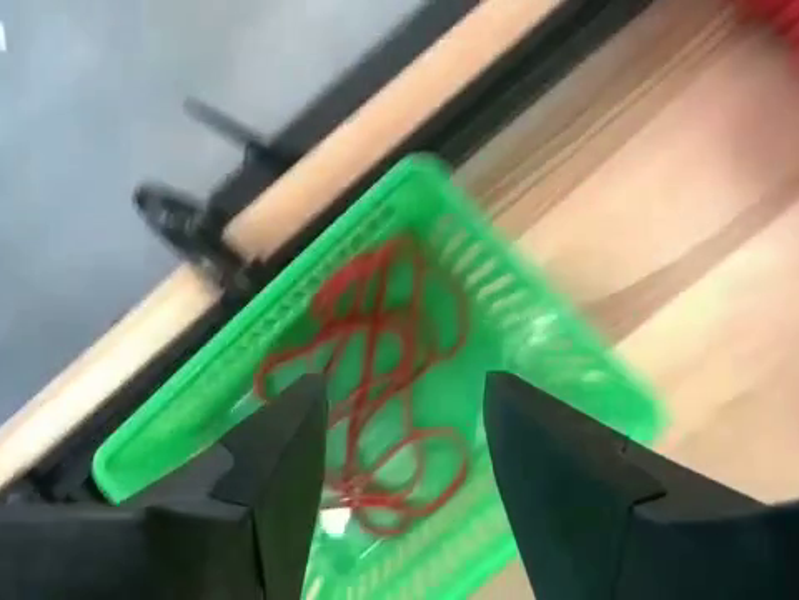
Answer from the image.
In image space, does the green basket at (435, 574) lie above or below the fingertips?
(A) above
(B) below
(B) below
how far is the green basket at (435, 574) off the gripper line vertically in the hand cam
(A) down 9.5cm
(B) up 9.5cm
(A) down 9.5cm
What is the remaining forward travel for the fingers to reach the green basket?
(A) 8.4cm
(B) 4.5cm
(B) 4.5cm
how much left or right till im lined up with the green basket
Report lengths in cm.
Right 1.5cm.
